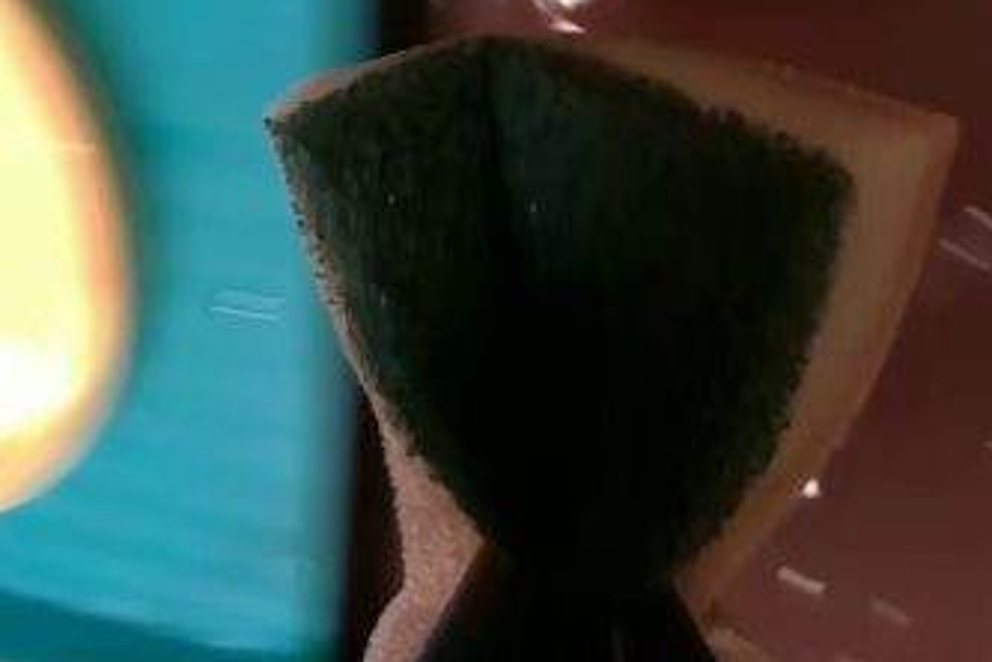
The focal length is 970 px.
[request] To center the dark green sponge on the gripper's axis, what sideways and vertical motion is required? No need to be exact. Say it as you would aloud.
[reply] right: zero centimetres, then up: four centimetres
